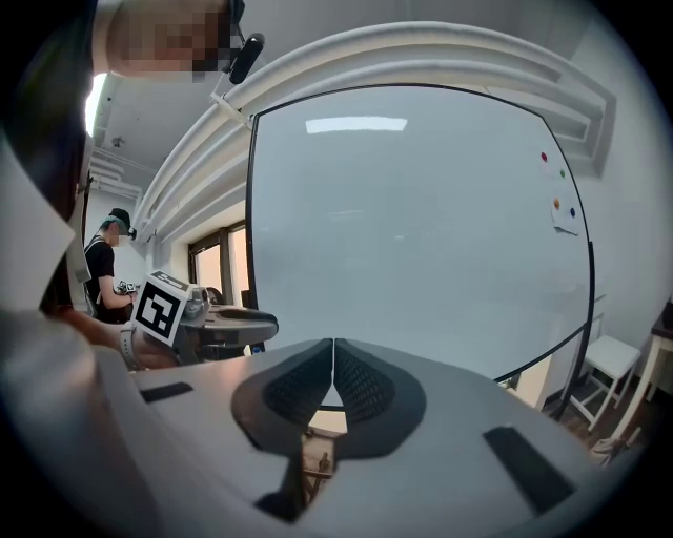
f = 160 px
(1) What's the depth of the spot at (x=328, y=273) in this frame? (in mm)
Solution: 334
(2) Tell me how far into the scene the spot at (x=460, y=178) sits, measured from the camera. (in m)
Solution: 0.290
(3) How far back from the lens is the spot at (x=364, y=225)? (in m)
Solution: 0.324
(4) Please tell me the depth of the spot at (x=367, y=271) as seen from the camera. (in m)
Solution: 0.321
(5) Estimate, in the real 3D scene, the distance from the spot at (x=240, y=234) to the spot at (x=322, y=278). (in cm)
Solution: 162.2
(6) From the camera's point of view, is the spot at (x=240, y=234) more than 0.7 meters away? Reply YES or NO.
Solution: YES
